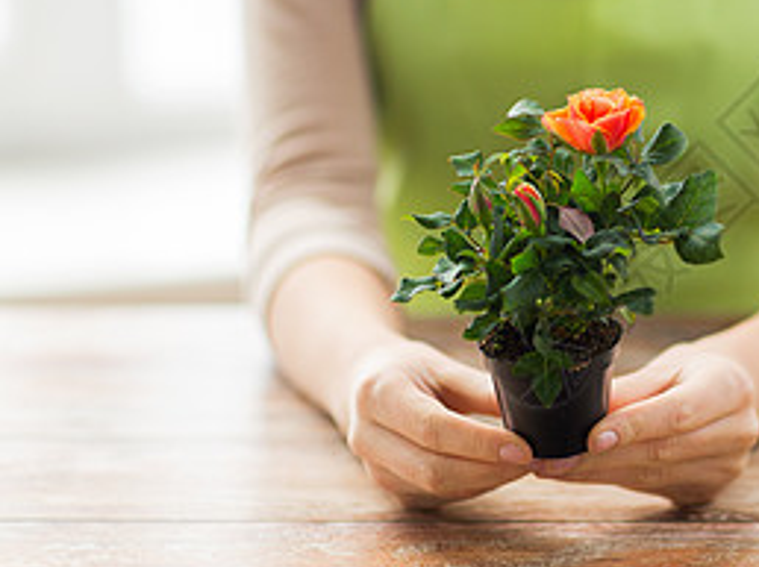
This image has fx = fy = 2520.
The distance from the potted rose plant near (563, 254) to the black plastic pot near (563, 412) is 0.1 m.
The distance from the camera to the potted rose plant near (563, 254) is 1.2 m.
